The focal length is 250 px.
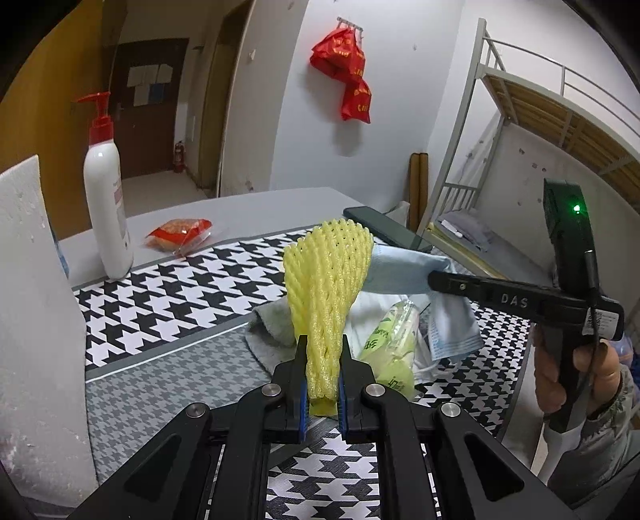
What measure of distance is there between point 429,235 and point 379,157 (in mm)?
769

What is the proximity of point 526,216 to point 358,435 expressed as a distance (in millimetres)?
2292

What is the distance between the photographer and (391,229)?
41.3 centimetres

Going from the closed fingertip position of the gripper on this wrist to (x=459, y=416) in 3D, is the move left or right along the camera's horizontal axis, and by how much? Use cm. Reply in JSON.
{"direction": "right", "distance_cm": 4.1}

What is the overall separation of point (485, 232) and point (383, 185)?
0.922 m

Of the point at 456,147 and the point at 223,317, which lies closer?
the point at 223,317

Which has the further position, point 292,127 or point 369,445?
point 292,127

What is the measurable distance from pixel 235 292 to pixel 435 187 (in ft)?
4.290

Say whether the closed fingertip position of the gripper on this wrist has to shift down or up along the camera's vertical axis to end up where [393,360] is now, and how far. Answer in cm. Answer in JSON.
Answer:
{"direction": "down", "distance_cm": 2.4}

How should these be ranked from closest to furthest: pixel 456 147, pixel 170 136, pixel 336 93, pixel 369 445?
pixel 369 445 → pixel 456 147 → pixel 336 93 → pixel 170 136

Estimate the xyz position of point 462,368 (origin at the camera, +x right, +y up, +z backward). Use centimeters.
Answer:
(14.3, -9.1, -21.0)

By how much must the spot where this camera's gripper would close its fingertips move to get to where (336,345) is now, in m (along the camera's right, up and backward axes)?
(0.006, 0.006, 0.029)

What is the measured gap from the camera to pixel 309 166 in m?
1.357

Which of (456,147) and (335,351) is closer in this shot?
(335,351)

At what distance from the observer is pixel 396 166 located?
1862mm

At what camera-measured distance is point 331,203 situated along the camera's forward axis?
1.611 ft

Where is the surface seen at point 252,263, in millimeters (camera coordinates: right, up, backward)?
(-81, 17, -278)

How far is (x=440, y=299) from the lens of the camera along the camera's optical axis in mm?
205

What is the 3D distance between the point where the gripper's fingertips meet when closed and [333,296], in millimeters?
29

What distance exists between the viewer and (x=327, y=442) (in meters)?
0.139

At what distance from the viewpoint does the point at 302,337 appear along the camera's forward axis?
110 millimetres

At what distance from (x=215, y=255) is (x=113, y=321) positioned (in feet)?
0.477

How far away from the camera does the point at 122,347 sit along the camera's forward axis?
0.151m

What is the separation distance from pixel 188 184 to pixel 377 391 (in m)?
3.105

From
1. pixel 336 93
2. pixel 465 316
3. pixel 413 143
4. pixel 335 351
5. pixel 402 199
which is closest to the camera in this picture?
pixel 335 351

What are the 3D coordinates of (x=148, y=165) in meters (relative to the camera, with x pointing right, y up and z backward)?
(-2.452, 1.596, -2.568)

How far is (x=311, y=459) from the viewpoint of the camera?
0.128m
